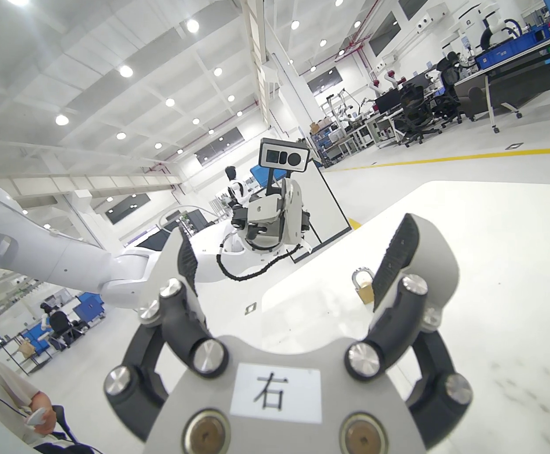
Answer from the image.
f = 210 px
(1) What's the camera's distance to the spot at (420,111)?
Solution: about 3.17 metres
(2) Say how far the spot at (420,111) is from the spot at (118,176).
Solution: about 7.25 metres
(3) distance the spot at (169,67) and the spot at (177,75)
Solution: about 0.28 metres
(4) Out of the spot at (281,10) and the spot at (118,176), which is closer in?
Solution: the spot at (281,10)
